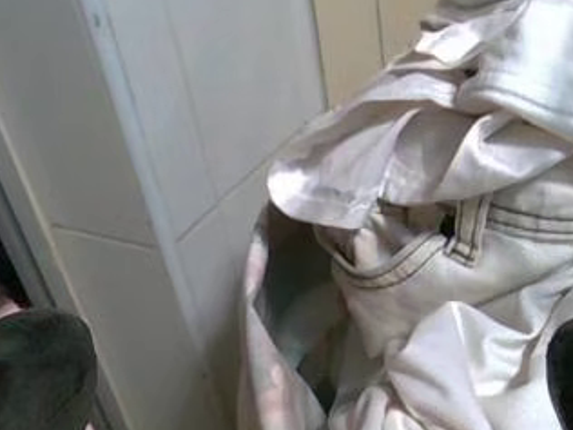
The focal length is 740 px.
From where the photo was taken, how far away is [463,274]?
264mm

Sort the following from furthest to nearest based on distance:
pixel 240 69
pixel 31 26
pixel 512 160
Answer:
pixel 240 69 > pixel 31 26 > pixel 512 160

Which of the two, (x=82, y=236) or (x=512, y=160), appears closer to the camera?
(x=512, y=160)

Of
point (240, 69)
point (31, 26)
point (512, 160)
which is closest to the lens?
point (512, 160)

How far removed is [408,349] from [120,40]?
31.3 cm

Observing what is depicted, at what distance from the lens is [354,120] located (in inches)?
11.19

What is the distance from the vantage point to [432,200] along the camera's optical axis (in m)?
0.258

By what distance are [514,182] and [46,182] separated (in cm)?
42.7

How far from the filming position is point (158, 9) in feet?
1.627

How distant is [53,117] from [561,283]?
0.386 m

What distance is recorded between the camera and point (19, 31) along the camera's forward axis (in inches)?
19.20

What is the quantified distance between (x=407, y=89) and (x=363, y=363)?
12.3cm

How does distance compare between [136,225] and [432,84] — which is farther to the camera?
[136,225]

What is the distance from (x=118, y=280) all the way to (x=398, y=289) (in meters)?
0.374

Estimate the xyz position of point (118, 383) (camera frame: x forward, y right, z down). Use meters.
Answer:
(0.720, -0.169, 0.170)

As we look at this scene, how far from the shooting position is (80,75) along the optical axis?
0.484m

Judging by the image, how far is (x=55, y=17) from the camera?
1.528ft

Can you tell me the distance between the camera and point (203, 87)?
1.799ft

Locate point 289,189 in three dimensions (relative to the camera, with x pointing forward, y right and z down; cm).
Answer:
(30.3, 0.1, -1.0)

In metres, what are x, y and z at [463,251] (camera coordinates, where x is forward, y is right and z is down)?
(0.266, 0.063, 0.014)

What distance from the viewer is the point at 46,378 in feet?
0.268

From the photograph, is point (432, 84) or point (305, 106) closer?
point (432, 84)

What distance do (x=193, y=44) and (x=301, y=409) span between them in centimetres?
31.5
